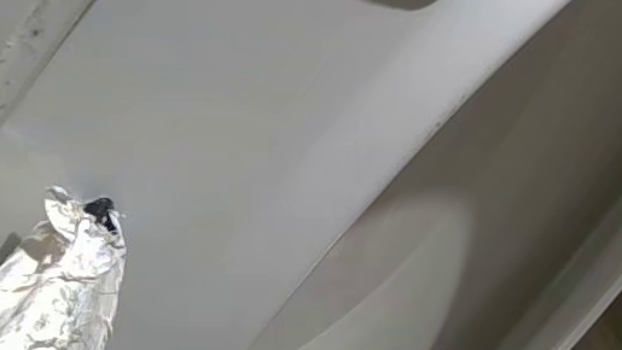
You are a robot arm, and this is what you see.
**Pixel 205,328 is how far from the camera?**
Looks like 5.5in.

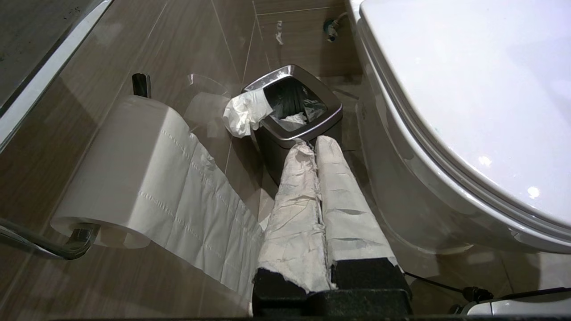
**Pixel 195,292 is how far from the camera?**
Looks like 18.0in.

